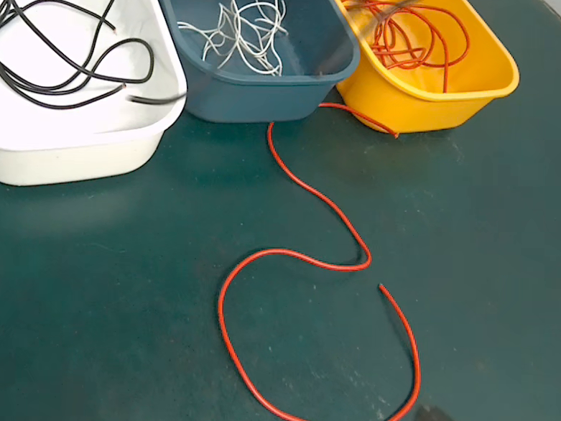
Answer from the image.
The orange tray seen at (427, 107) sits 17.7 in from the camera.
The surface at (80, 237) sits 12.4 in from the camera.
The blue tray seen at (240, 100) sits 15.0 in from the camera.
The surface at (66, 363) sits 10.9 in from the camera.
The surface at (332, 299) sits 14.9 in from the camera.
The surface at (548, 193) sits 21.2 in from the camera.
